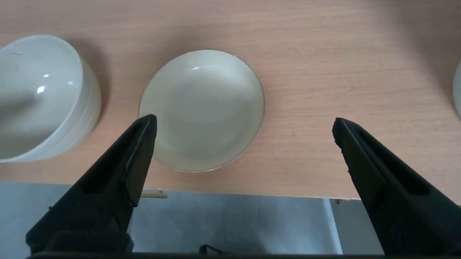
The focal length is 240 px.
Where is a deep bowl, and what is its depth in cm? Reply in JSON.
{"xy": [36, 93], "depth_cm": 31.2}
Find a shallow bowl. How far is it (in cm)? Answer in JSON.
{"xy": [202, 108], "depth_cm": 27.8}
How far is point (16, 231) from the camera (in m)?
0.58
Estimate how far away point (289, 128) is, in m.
0.26
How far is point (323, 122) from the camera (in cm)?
25.1
